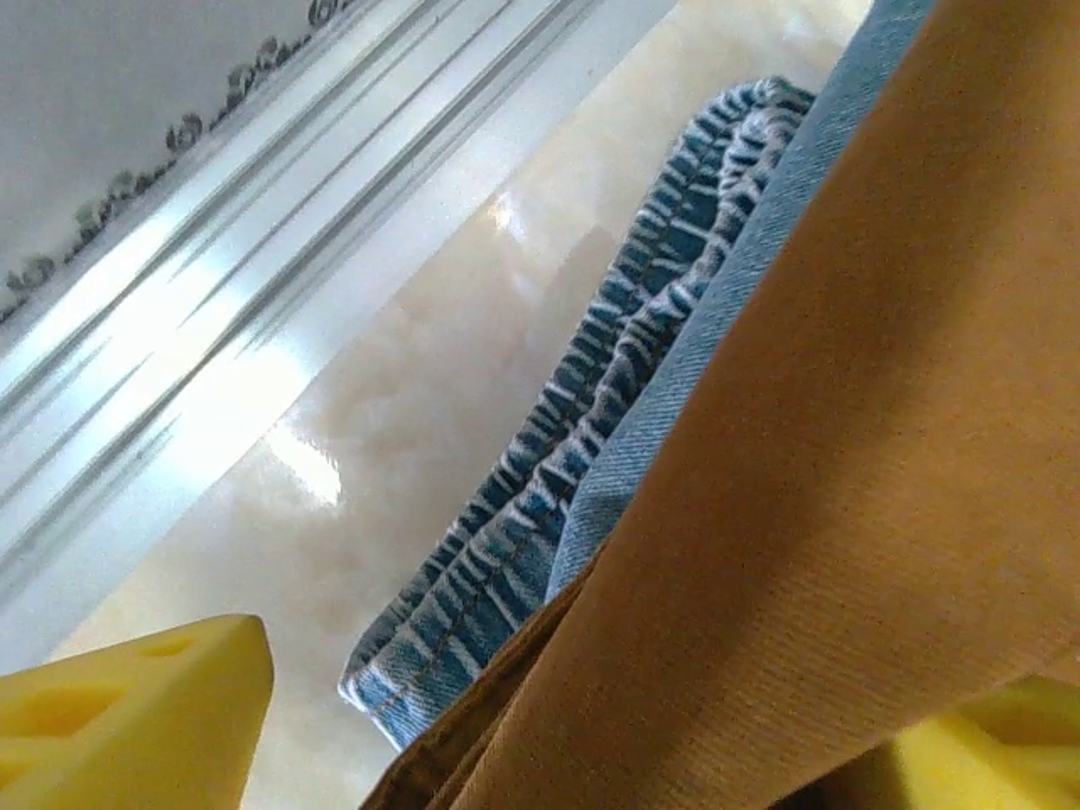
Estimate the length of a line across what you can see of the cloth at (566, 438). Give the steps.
Actual span ≈ 17.0 cm
Edges: (383, 727), (791, 87)
Span in the image = √((791 − 383)² + (727 − 87)²) = 759 px
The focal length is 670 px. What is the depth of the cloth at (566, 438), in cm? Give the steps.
Depth = focal length × actual span ÷ span in the image = 670 × 17.0 ÷ 759 = 15.0 cm
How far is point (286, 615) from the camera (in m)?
0.163
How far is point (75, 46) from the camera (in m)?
0.143
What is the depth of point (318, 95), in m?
0.195
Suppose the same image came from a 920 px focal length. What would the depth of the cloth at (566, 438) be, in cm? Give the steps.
Depth = focal length × actual span ÷ span in the image = 920 × 17.0 ÷ 759 = 20.6 cm
